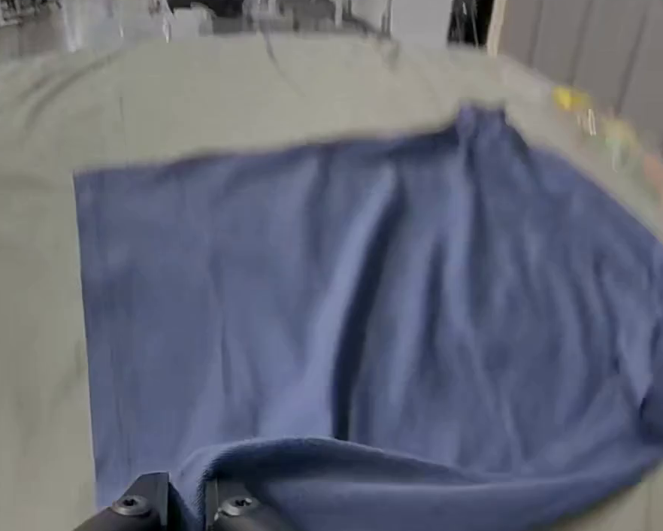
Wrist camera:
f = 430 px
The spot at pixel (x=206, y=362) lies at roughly 0.233 m from the camera.
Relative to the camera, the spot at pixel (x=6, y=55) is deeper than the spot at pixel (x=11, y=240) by 2.234 m.
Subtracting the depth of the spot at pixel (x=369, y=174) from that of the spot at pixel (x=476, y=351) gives -0.143 m.
